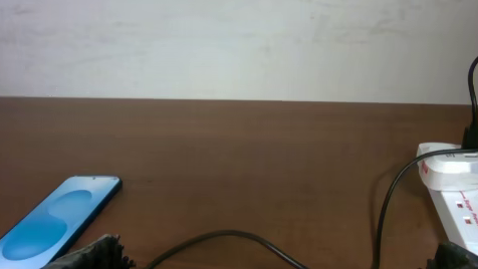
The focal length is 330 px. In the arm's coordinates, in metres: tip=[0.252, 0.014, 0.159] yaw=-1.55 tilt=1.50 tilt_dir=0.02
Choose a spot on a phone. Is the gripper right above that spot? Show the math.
Phone: pixel (48, 230)
Where the gripper would land: below the image
Gap right in the image ≈ -0.243 m
Gap up in the image ≈ 0.176 m
Image right, in the arm's axes = (cos(yaw), sin(yaw)) = (cos(-1.55), sin(-1.55)) = (0.021, -1.000)
Image up, in the arm's axes = (-sin(yaw), cos(yaw)) = (1.000, 0.021)
Move = gap right * image right + gap up * image up = -0.243 * (0.021, -1.000) + 0.176 * (1.000, 0.021) = (0.171, 0.247) m
Goal = tip + move = (0.252, 0.014) + (0.171, 0.247) = (0.423, 0.261) m
Distance to move = sqrt(0.171^2 + 0.247^2) = 0.300 m
Lined up (within 0.02 m)? 0.300 >= 0.02, so no
